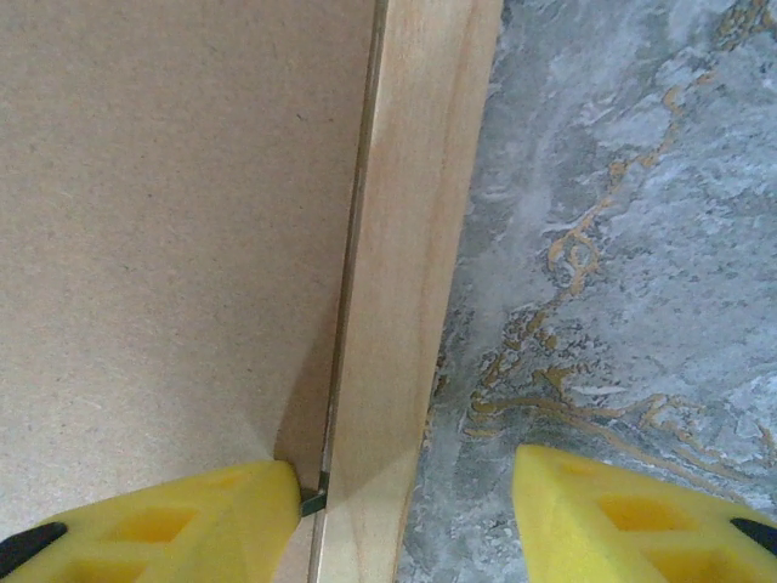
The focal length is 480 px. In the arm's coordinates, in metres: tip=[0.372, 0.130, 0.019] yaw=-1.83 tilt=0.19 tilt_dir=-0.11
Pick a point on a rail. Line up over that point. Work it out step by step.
Rail: at (419, 242)
Spot straight below the gripper: (395, 471)
Error right in the picture ~ 0.004 m
Error up in the picture ~ 0.047 m
Picture right, in the arm's axes = (cos(yaw), sin(yaw)) = (cos(-1.83), sin(-1.83)) = (-0.256, -0.967)
Picture up, in the arm's axes = (-sin(yaw), cos(yaw)) = (0.967, -0.256)
Move = error right * picture right + error up * picture up = 0.004 * (-0.256, -0.967) + 0.047 * (0.967, -0.256) = (0.044, -0.016) m
New position = tip + move = (0.372, 0.130) + (0.044, -0.016) = (0.416, 0.114) m
Length of the move = sqrt(0.044**2 + (-0.016)**2) = 0.047 m
Lined up already (within 0.02 m)? 0.047 >= 0.02, so no
